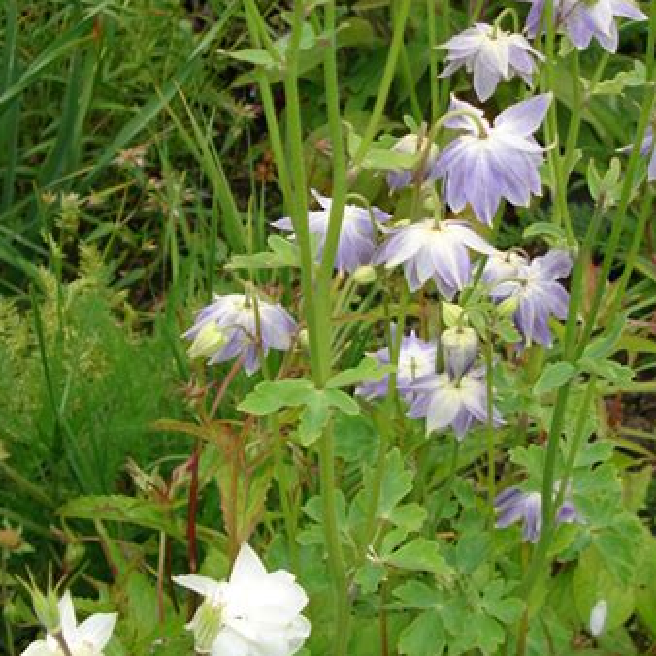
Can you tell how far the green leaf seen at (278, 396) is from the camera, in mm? Somewhere near 979 millimetres.
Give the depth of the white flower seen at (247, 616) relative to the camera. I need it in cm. I'd estimate 92.7 centimetres.
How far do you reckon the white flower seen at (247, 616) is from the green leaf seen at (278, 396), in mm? Close to 98 millimetres.
